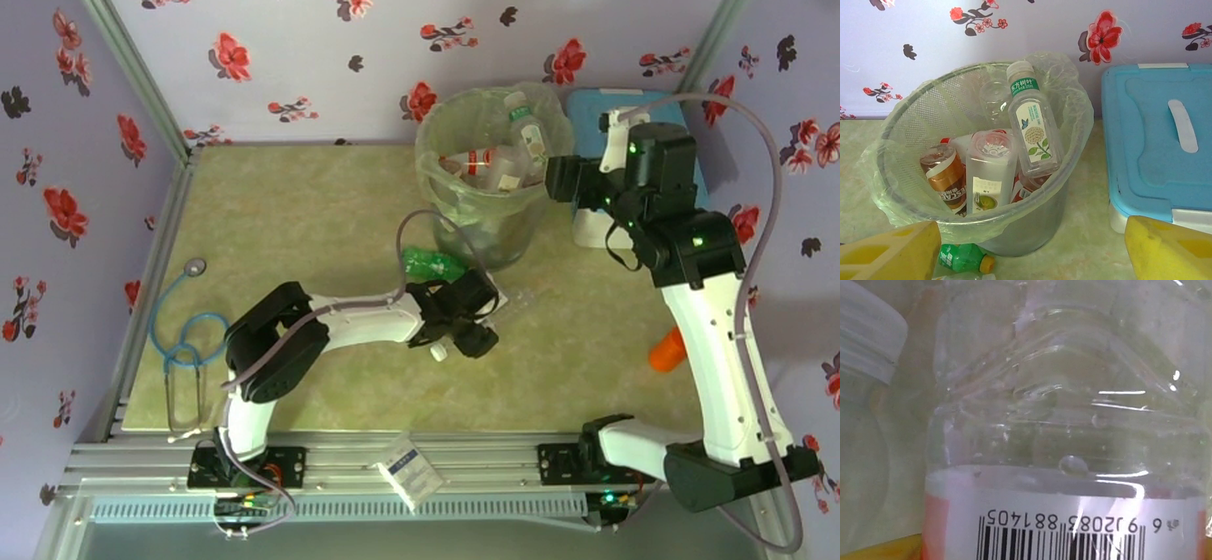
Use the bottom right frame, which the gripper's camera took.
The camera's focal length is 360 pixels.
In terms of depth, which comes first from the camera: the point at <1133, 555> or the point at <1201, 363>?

Pretty sure it's the point at <1133, 555>.

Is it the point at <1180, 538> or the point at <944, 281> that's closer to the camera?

Should be the point at <1180, 538>.

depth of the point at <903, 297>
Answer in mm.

128mm, roughly.

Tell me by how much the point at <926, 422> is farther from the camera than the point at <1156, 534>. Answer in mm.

About 62mm.

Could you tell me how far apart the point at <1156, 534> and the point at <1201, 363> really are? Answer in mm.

Roughly 76mm in a straight line.

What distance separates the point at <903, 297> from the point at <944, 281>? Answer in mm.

Around 15mm, point to point.

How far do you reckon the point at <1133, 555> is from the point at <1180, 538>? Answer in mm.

I get 11mm.

